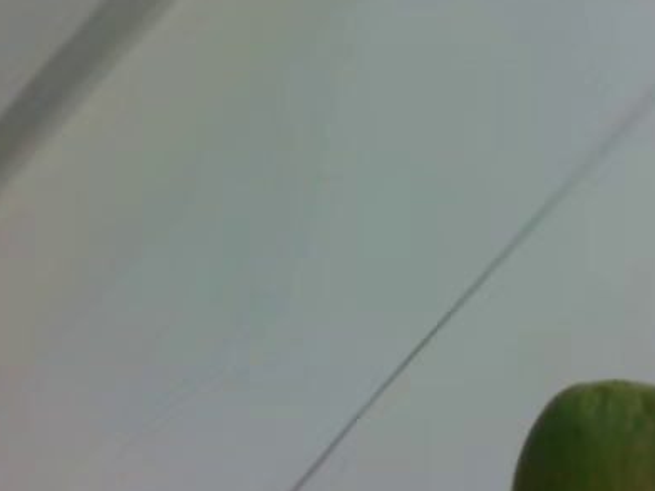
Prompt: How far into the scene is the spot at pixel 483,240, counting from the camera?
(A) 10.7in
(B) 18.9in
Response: B

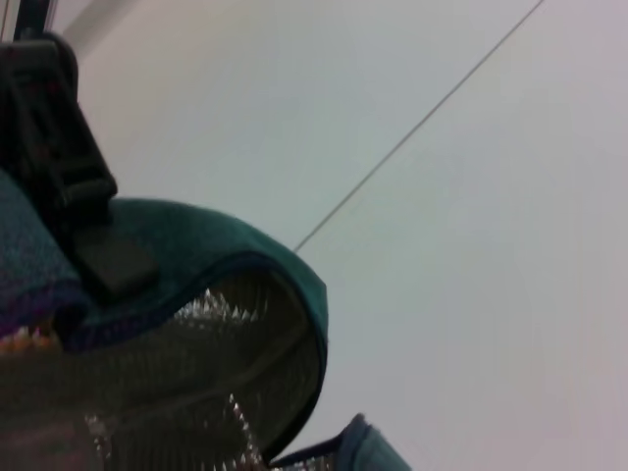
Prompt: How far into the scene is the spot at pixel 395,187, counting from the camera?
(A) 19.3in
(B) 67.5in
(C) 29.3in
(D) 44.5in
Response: A

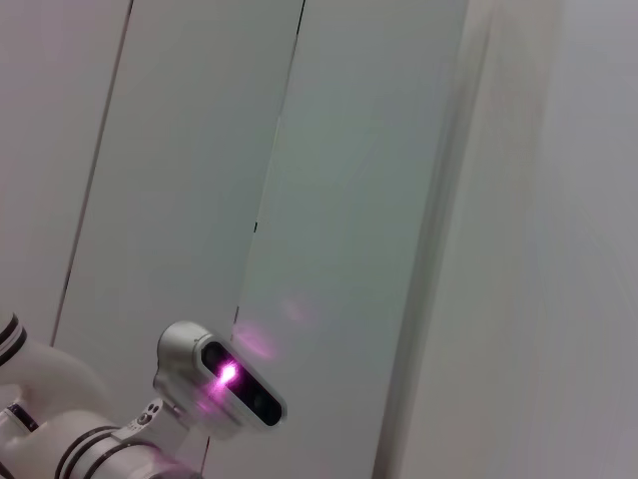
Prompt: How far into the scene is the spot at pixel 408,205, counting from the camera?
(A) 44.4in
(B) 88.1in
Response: A

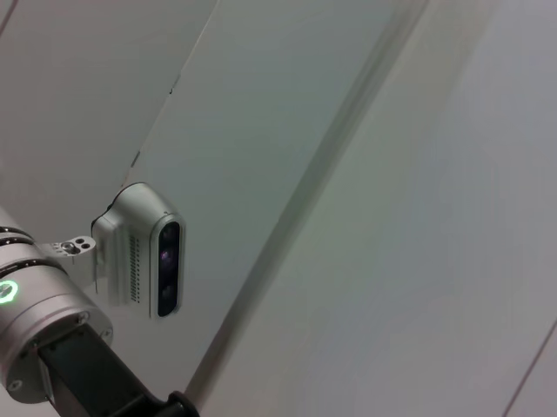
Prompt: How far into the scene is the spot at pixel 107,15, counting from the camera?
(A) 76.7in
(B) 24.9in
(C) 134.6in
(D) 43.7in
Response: D

